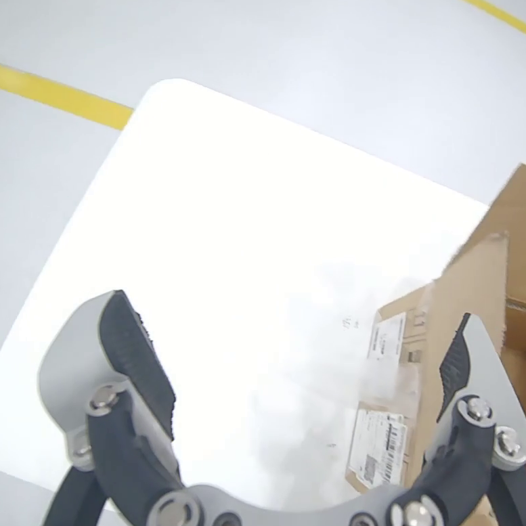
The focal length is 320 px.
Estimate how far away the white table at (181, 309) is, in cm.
43.1
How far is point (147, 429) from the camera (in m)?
0.083
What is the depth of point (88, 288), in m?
0.413
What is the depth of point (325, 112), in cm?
126.6
